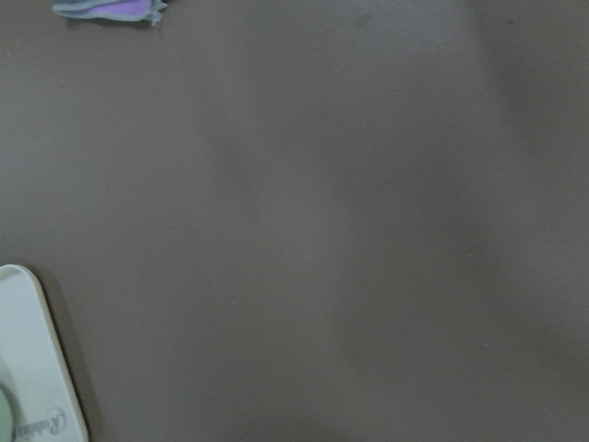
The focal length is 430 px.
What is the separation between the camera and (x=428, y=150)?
1.035ft

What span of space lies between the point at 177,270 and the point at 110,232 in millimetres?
80

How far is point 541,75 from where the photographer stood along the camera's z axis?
0.29 m

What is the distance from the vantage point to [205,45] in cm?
36.7

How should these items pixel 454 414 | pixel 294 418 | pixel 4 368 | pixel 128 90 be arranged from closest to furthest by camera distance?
pixel 454 414
pixel 294 418
pixel 128 90
pixel 4 368

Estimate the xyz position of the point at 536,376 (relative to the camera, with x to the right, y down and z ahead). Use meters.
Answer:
(0.171, 0.111, 0.302)

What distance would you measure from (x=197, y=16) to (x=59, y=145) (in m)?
0.19

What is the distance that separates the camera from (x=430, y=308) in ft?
1.06

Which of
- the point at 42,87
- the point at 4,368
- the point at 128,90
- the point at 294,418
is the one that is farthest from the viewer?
the point at 4,368

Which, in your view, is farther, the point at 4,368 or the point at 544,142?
the point at 4,368

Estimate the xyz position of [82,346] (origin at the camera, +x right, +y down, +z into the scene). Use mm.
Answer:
(-215, 128, 429)

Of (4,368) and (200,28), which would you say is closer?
(200,28)

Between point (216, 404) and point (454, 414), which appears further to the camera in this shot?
point (216, 404)

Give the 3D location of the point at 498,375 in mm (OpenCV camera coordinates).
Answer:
(148, 113, 310)

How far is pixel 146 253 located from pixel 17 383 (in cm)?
22.4

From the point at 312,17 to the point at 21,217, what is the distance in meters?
0.36

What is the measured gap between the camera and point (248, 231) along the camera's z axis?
14.39 inches

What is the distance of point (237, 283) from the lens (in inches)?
14.63

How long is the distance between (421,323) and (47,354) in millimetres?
377

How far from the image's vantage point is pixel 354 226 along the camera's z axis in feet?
1.10

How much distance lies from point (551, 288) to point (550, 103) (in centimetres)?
12.7

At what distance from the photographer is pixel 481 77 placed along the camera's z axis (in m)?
0.30

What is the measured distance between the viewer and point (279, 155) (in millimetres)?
352
